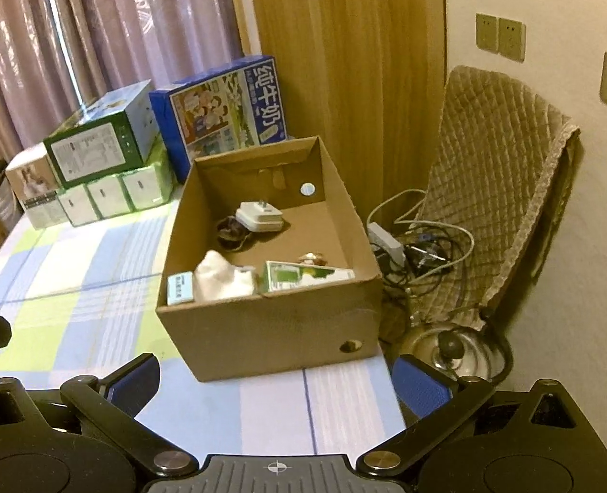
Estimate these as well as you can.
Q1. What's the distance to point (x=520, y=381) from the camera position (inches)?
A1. 31.7 inches

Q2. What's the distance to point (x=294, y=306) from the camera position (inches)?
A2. 12.8 inches

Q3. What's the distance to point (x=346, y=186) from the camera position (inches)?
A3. 41.7 inches

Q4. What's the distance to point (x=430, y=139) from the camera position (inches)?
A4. 40.1 inches

